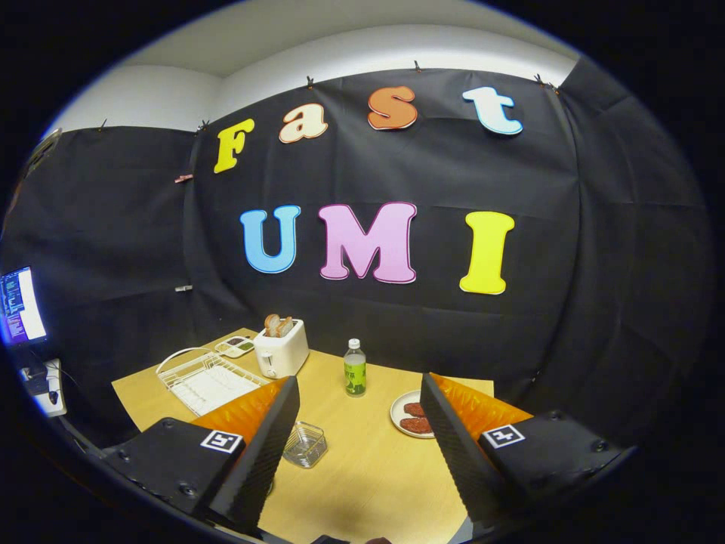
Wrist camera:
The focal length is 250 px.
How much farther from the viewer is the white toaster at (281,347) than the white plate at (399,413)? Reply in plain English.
Along the depth axis, the white toaster at (281,347) lies beyond the white plate at (399,413) by 14.2 centimetres.
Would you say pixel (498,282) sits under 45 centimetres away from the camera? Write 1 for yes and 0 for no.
0
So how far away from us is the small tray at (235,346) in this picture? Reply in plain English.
The estimated depth of the small tray at (235,346) from the camera is 88.3 centimetres.
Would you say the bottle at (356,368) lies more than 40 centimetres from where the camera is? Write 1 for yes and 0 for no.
1
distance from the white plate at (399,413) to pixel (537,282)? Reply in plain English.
Going straight from the white plate at (399,413) to pixel (537,282) covers 63.0 centimetres.
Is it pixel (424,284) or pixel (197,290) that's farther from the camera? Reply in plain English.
In this photo, of pixel (424,284) and pixel (197,290), the more distant one is pixel (197,290).
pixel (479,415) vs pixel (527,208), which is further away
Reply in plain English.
For pixel (479,415) versus pixel (527,208), the deeper object is pixel (527,208).
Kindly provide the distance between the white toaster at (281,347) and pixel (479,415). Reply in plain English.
The direct distance between the white toaster at (281,347) and pixel (479,415) works out to 67.1 centimetres.
